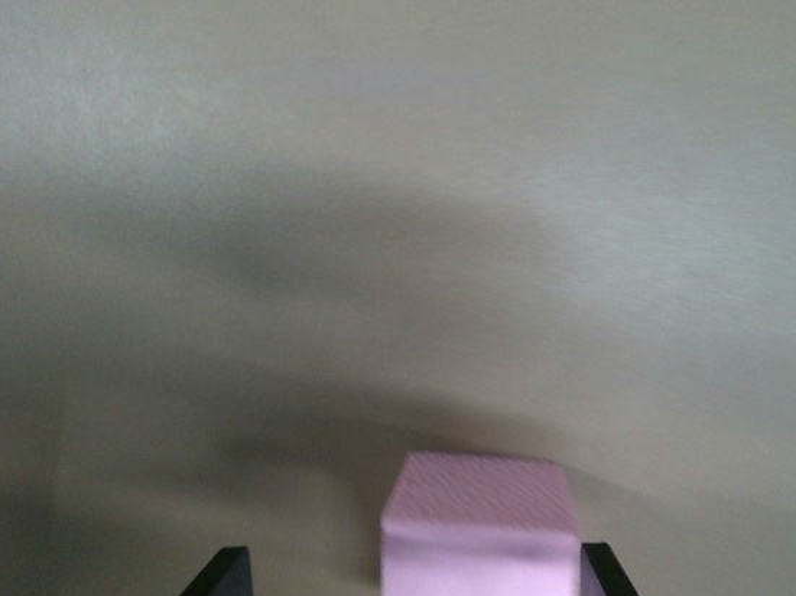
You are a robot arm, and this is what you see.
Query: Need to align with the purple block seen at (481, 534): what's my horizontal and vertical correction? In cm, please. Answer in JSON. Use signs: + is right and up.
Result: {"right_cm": 2, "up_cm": 0}
